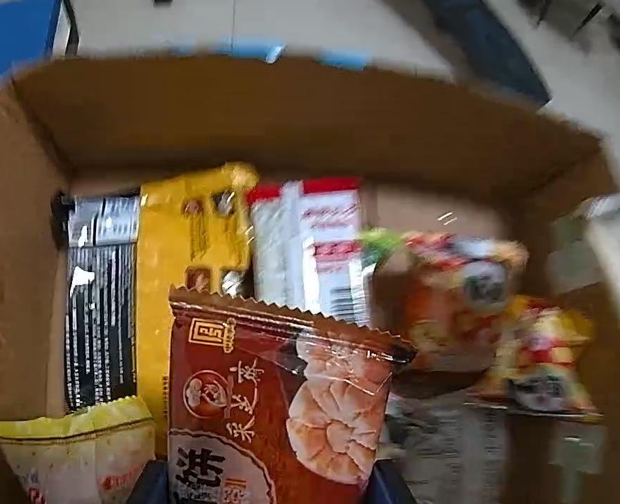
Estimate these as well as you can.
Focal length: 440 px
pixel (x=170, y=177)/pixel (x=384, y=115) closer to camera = pixel (x=384, y=115)
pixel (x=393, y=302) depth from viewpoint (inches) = 10
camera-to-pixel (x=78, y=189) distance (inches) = 10
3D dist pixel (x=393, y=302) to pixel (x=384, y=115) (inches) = 4
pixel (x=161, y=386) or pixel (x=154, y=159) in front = pixel (x=161, y=386)
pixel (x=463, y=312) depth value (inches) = 9
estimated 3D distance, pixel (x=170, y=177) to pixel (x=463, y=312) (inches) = 8
